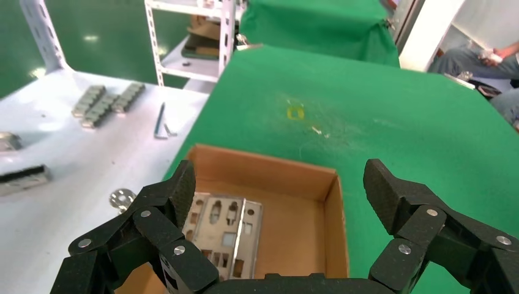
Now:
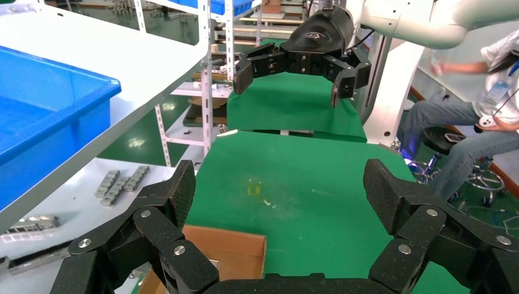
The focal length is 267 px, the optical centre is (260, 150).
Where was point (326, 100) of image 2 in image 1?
[361, 29]
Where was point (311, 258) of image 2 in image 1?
hidden
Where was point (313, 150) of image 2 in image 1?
[363, 75]
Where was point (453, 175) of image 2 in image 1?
hidden
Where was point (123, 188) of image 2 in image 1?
[111, 107]
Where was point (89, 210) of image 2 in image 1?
[64, 132]
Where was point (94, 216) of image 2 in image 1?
[70, 139]
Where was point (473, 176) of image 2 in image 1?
hidden
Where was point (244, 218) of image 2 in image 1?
[288, 147]
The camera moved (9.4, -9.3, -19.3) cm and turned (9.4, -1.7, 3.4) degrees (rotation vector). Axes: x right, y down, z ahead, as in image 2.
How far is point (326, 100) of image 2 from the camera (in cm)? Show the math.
Match in image 1: (361, 29)
Lens distortion: small
With the camera's turn undone = (361, 29) rotated by (-9.4, 1.7, -3.4) degrees = (358, 72)
Disparity in x = 358 - 326 = 32 px
Pixels from centre = 358 - 260 = 98 px
Depth = (focal length * move right - pixels from centre * move ahead) / disparity = (267 * 9.4 - 98 * (-19.3)) / 32 = (2509.8 - (-1891.4)) / 32 = 4401.2 / 32 = 137.5 cm
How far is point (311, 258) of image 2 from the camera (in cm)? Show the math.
Match in image 1: hidden, so can't triangulate
Depth by eye ~ 52.7 cm
